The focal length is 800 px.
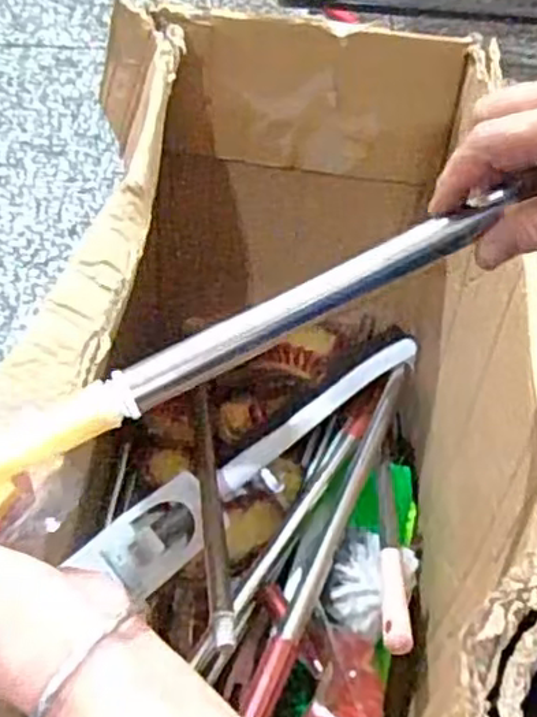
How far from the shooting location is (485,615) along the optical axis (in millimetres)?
356

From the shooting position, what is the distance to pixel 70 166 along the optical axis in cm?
124.0

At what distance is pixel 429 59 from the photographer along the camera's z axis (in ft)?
2.030

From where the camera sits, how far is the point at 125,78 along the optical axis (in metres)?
0.623

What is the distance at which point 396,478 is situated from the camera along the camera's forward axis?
2.454ft

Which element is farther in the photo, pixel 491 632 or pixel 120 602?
pixel 491 632

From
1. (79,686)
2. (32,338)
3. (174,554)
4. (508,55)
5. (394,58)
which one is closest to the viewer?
(79,686)

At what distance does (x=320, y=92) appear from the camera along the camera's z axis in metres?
0.640

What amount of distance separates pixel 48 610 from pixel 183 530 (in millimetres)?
430

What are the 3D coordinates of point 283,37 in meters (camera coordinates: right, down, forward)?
(0.012, -0.251, 0.610)

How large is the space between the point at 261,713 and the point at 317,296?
0.344 meters

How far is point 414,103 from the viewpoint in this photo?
0.644m

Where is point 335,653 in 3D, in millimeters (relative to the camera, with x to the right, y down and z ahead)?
(48, 212, 598)

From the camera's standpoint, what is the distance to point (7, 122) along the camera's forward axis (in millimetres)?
1302

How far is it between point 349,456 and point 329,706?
9.34 inches

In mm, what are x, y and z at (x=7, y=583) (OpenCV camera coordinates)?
(-96, 82, 298)

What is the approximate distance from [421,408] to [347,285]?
0.509 meters

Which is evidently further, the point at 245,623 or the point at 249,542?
the point at 249,542

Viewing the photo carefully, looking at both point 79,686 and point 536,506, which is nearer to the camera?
point 79,686

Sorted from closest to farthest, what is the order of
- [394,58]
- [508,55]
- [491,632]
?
[491,632], [394,58], [508,55]

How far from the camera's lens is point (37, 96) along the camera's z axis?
134.0 cm

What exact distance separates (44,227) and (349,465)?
25.55 inches

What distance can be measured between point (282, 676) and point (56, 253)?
2.457ft
